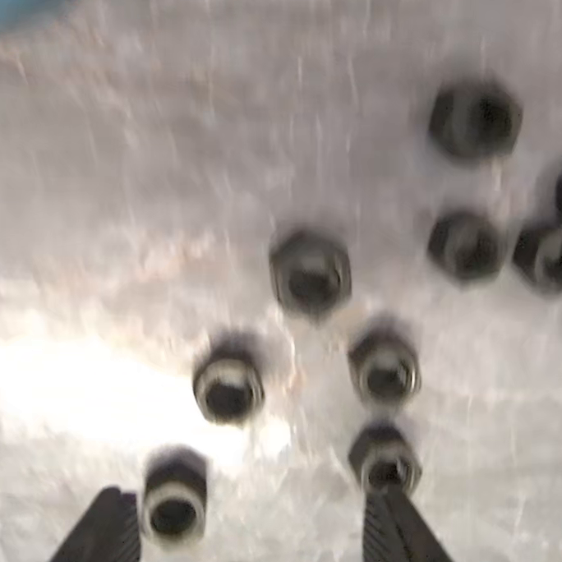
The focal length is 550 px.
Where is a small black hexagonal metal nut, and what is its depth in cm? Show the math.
Pixel: (382, 457)
Opposite edges: (356, 476), (412, 448)
Size in pixels = √((412 − 356)² + (476 − 448)²) = 63 px
True size ≈ 2.1 cm
Depth = focal length × true size ÷ size in pixels = 550 × 2.1 ÷ 63 = 18.3 cm
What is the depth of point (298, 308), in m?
0.171
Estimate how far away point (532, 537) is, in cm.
20.6
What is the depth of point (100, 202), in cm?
17.1
